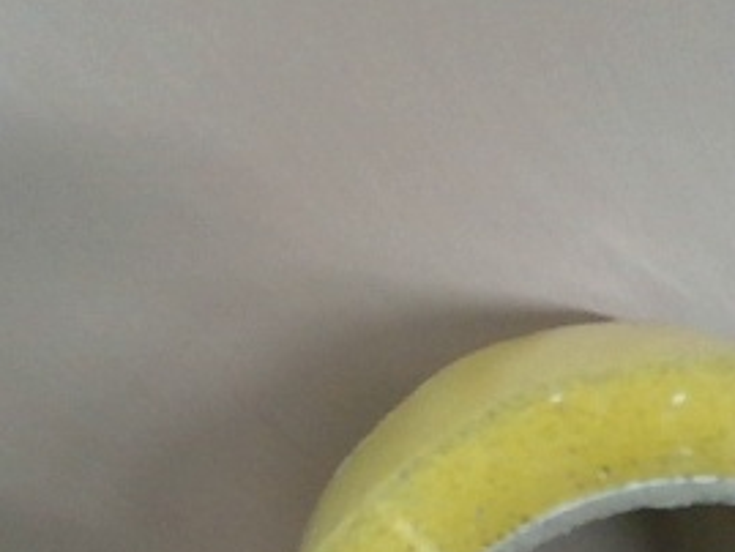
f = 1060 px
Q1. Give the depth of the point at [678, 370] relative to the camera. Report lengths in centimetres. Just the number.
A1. 12.0

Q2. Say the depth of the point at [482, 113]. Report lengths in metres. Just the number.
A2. 0.189

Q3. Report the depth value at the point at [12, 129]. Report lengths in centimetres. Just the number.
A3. 18.7

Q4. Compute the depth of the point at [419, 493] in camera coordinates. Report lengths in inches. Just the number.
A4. 4.8

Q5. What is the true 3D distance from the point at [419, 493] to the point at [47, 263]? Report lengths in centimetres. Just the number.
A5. 9.4

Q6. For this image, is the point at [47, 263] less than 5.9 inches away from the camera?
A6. No

